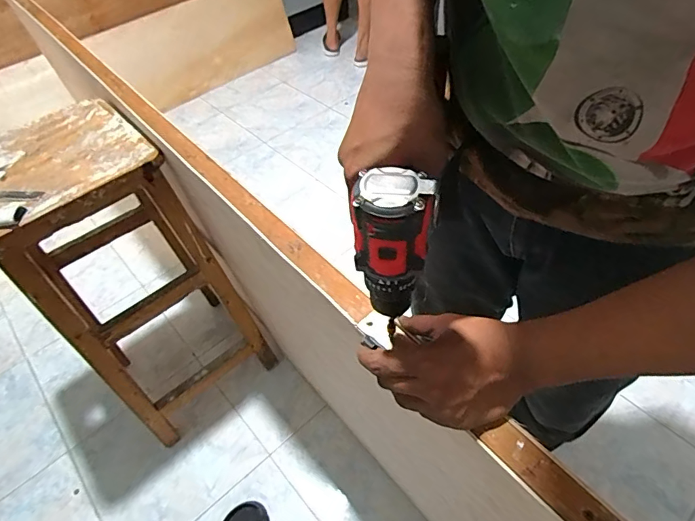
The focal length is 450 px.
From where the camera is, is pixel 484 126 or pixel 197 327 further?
pixel 197 327

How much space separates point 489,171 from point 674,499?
3.509 ft

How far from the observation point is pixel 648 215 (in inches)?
15.30

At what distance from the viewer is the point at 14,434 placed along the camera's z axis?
1325 millimetres

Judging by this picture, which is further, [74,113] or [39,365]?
[39,365]

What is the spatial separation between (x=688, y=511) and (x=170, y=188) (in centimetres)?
133.4

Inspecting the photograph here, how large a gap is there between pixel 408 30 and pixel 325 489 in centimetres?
111.8

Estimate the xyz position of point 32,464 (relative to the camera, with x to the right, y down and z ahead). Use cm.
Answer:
(-85.8, 55.7, 127.6)

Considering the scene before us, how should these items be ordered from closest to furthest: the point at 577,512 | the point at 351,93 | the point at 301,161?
the point at 577,512 < the point at 301,161 < the point at 351,93

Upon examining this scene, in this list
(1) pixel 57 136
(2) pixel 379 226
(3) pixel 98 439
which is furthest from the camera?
(3) pixel 98 439

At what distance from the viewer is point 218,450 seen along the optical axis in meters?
1.235

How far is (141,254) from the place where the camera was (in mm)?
1814

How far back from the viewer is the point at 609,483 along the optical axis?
1075mm

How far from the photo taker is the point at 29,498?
1213mm

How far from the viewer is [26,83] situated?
2086 mm

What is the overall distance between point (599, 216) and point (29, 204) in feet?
2.630

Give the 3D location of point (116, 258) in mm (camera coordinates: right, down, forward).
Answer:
(-845, -6, 1703)

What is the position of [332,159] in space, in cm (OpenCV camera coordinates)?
(-6.4, -46.3, 209.2)

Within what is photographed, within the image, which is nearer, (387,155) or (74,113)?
(387,155)

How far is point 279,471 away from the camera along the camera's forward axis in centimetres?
118.2

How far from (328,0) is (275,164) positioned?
110.7 cm

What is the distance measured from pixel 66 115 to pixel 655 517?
1545 millimetres

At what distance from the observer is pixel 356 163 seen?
353 mm
